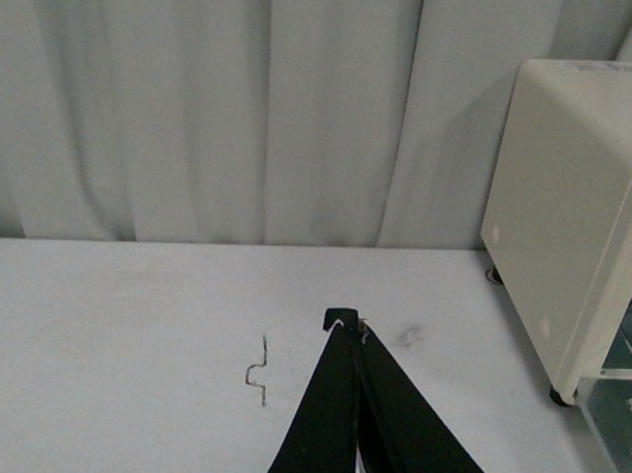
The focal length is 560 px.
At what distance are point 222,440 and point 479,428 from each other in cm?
17.9

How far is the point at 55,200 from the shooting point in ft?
1.73

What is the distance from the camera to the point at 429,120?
48.0 centimetres

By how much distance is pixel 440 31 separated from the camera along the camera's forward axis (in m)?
0.43

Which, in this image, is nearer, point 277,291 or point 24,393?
point 24,393

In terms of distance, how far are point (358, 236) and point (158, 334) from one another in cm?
21.8

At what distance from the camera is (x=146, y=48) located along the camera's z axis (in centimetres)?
43.6

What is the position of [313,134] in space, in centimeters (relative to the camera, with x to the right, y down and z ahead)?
(-0.2, -8.9, 48.6)

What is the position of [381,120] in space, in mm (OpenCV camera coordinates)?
(56, -100, 481)

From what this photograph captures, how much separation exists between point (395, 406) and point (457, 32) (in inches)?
16.28

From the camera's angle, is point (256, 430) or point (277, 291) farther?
point (277, 291)

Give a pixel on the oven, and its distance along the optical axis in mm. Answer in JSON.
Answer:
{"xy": [600, 229], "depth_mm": 335}

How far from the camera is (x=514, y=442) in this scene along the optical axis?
394mm

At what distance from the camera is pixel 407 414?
0.249ft

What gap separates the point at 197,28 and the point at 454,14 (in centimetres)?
20.0

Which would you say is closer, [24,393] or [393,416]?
[393,416]

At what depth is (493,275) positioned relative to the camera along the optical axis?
548 millimetres

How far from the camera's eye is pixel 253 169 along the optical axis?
0.51 m
